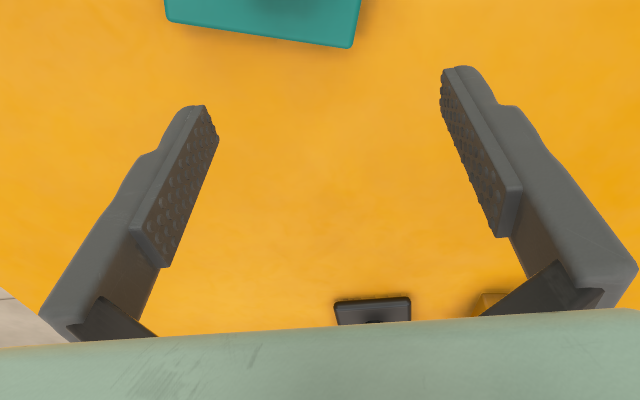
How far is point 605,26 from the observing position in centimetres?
25.0

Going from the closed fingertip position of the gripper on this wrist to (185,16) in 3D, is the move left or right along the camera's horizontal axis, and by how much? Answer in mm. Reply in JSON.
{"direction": "left", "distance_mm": 84}

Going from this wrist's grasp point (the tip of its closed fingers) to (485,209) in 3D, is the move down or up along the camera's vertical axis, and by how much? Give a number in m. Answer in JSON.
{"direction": "down", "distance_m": 0.035}

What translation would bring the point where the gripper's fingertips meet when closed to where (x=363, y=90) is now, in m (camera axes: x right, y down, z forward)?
(0.033, -0.051, 0.154)

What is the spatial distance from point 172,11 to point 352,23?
0.111 meters

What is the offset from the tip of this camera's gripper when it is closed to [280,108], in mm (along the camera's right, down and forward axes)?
(-32, -40, 165)

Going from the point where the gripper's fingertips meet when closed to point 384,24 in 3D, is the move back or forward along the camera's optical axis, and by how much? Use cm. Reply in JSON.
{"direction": "forward", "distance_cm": 12.1}

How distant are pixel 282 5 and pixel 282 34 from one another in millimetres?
17

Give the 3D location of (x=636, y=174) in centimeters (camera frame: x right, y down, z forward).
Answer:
(28.5, -2.3, 33.4)

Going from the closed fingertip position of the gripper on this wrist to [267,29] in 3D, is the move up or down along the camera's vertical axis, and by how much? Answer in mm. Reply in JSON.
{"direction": "up", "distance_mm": 75}

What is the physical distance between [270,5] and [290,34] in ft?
0.067

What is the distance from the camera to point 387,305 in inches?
18.30

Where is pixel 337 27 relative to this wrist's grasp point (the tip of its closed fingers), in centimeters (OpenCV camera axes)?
(1.0, -7.6, 10.2)

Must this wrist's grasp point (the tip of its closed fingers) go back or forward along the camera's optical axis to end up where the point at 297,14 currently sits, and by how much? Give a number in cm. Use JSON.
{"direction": "forward", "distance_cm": 9.7}

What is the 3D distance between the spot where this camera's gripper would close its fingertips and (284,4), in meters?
0.129

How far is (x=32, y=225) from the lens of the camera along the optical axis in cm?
39.6

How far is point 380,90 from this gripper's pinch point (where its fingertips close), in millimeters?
168

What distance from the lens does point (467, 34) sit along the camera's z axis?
255 millimetres

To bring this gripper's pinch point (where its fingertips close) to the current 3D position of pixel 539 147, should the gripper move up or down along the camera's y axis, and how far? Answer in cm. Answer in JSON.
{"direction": "down", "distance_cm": 2.1}

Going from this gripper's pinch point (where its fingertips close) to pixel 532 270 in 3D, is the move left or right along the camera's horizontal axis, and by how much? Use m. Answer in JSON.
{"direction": "right", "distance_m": 0.043}
